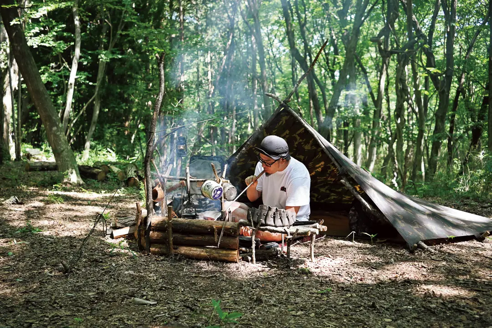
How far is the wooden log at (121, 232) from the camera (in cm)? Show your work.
Endpoints: (110, 235), (135, 229)
True size ~ 31.4 cm
Size in the image = sqrt((135 - 110)**2 + (235 - 229)**2) = 26 px
Focal length ~ 380 px
Depth = focal length * true size / size in the image = 380 * 31.4 / 26 = 458.9 cm
